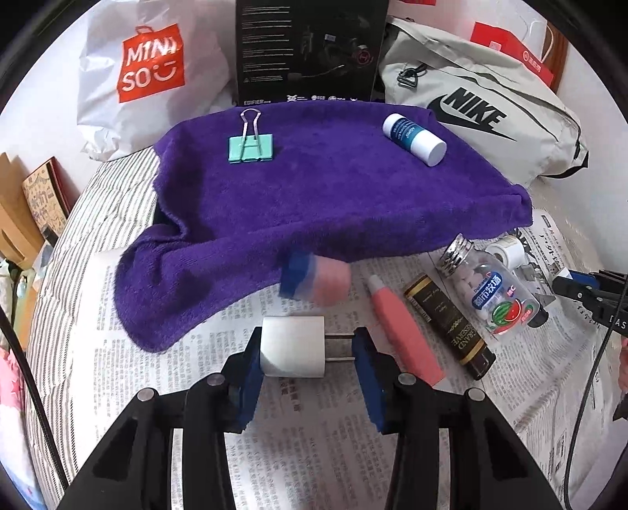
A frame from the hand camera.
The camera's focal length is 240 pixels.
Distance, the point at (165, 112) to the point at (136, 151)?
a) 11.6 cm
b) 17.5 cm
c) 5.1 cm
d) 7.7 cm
d)
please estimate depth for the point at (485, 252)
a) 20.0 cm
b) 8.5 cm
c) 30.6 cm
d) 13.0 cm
d)
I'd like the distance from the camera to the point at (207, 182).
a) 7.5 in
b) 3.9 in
a)
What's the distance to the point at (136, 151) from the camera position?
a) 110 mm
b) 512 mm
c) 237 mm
c)
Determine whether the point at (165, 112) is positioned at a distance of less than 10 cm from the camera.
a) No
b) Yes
a)
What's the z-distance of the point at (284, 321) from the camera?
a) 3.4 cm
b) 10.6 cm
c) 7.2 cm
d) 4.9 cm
b)
